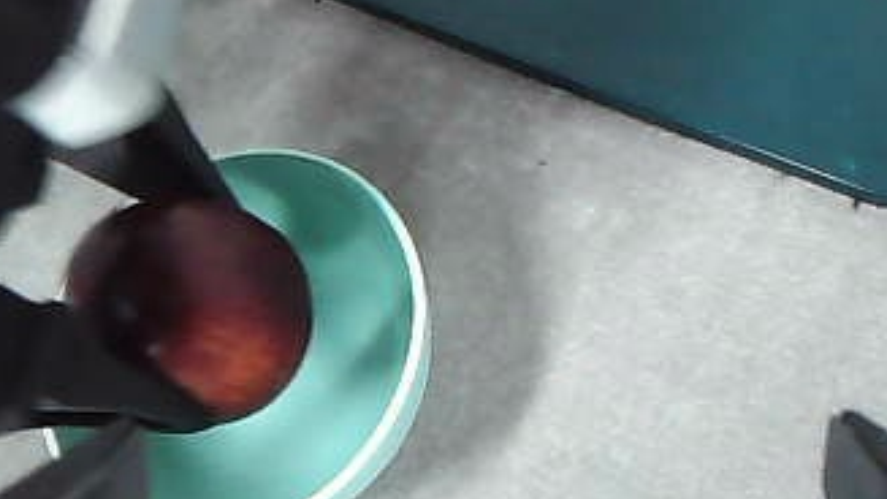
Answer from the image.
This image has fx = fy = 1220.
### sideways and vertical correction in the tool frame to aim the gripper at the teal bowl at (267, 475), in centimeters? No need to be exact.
left: 6 and down: 15

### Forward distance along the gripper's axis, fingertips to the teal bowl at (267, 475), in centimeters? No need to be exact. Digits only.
20

